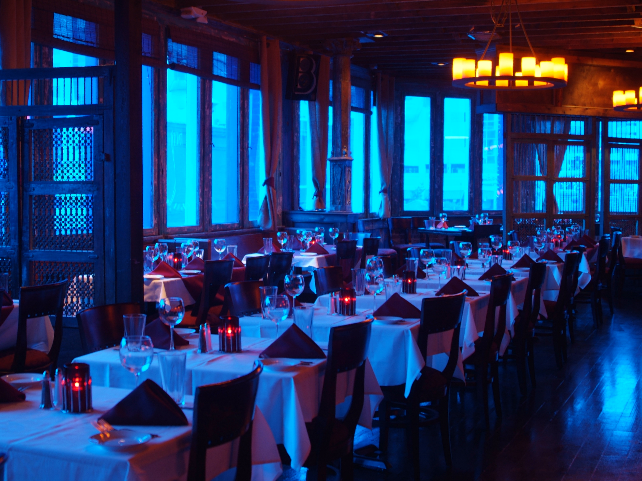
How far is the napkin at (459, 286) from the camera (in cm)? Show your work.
Edge pixels: (435, 293), (478, 293)
Real span ≈ 26.9 cm
Apparent span = 478 − 435 = 43 px
Focal length ≈ 950 px
Distance from the camera = focal length × real span ÷ apparent span = 950 × 26.9 ÷ 43 = 594.3 cm
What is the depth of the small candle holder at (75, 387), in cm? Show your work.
Edge pixels: (76, 362), (76, 412)
Real span ≈ 14.3 cm
Apparent span = 412 − 362 = 50 px
Distance from the camera = focal length × real span ÷ apparent span = 950 × 14.3 ÷ 50 = 271.7 cm
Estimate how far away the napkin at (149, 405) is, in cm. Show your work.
Edge pixels: (99, 418), (186, 418)
Real span ≈ 24.9 cm
Apparent span = 186 − 99 = 87 px
Distance from the camera = focal length × real span ÷ apparent span = 950 × 24.9 ÷ 87 = 271.9 cm
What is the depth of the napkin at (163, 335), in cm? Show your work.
Edge pixels: (155, 319), (187, 344)
Real span ≈ 17.6 cm
Apparent span = √((187 − 155)² + (344 − 319)²) = 41 px
Distance from the camera = focal length × real span ÷ apparent span = 950 × 17.6 ÷ 41 = 407.8 cm
